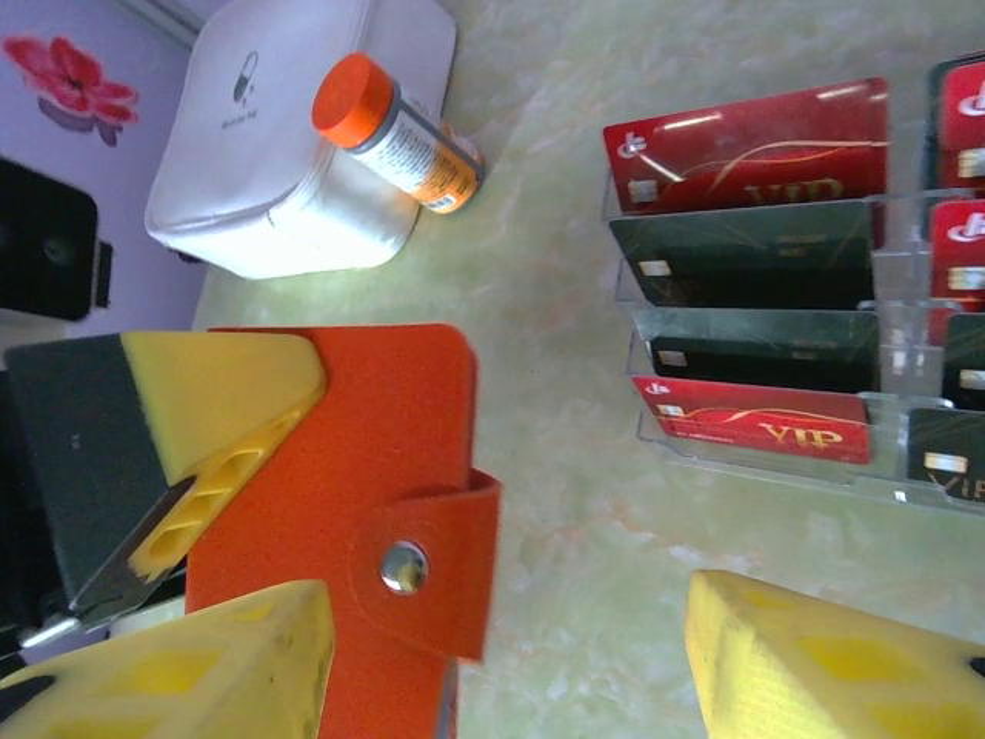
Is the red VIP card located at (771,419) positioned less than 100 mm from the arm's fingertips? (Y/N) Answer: N.
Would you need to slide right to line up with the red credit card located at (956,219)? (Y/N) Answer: Y.
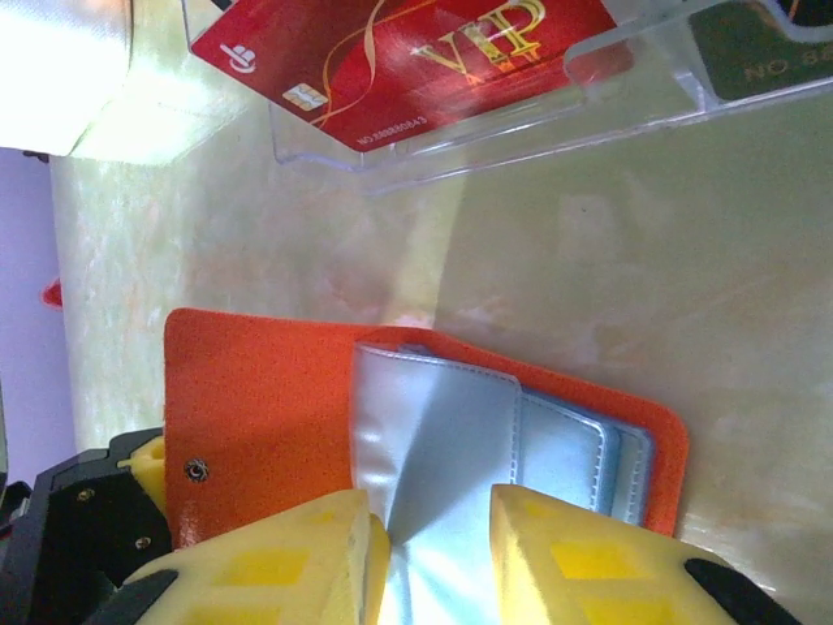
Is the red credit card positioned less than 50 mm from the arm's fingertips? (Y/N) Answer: N.
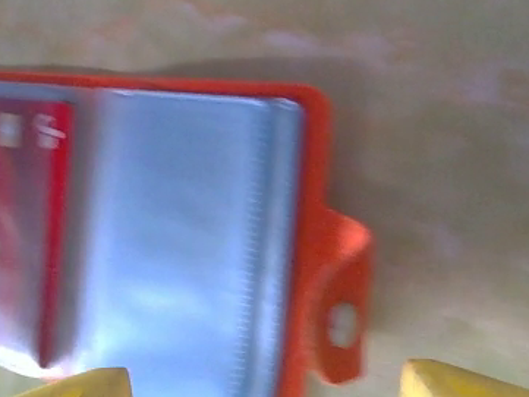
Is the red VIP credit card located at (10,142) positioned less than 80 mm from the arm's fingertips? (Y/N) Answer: N.
